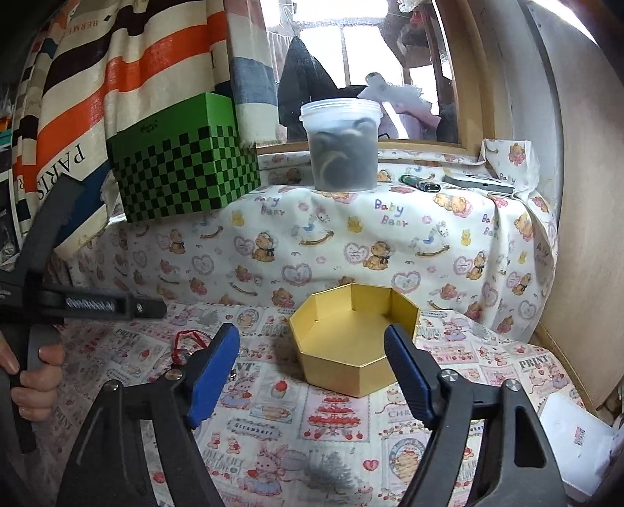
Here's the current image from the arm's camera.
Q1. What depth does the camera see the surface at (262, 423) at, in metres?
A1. 0.155 metres

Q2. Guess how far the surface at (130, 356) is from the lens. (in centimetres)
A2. 21.2 centimetres

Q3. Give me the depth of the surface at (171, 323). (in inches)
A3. 10.9 inches

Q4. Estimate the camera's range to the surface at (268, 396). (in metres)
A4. 0.181 metres

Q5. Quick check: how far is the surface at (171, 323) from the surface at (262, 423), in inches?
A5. 7.9 inches

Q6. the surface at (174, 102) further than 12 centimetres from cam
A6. Yes

